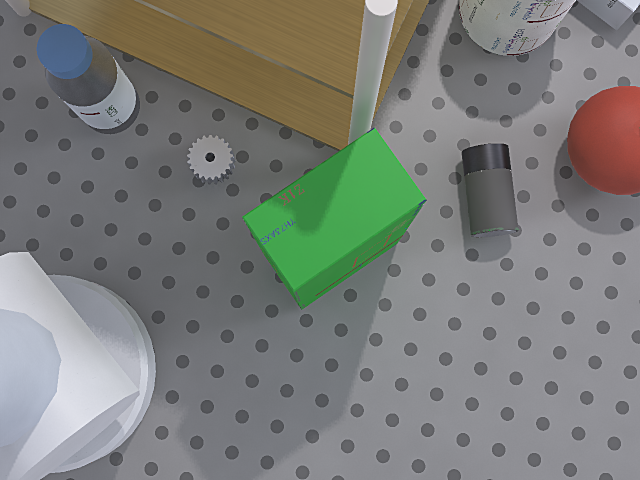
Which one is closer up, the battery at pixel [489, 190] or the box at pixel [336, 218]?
the box

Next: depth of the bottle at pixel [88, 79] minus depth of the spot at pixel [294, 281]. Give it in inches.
3.9 inches

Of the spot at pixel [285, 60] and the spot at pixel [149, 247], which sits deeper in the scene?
the spot at pixel [149, 247]

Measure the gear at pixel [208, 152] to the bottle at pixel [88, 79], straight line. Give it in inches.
4.2 inches

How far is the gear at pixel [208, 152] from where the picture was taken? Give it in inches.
24.4 inches

